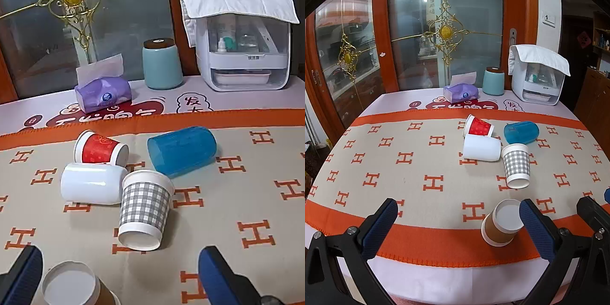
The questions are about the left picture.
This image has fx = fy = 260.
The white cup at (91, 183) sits 384mm from the camera.
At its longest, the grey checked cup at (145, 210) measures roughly 105mm.
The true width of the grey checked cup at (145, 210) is 61mm.
